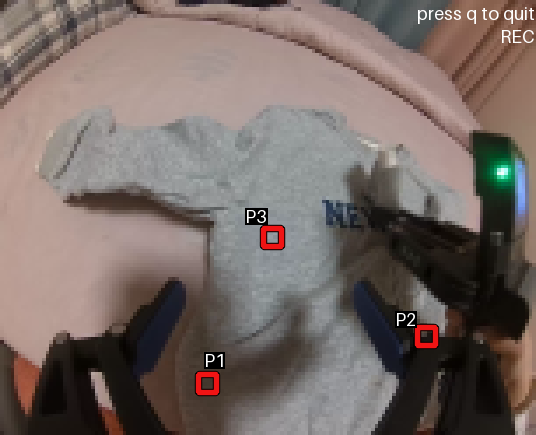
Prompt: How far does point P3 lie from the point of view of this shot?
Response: Estimated at 20.5 cm.

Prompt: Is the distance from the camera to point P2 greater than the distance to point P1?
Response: no

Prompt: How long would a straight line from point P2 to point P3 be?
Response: About 15.6 cm apart.

